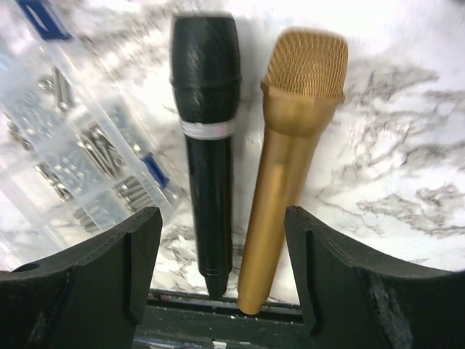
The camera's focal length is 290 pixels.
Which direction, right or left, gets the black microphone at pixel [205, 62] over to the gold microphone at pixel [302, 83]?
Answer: right
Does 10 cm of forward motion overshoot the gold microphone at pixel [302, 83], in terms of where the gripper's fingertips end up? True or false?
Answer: True.
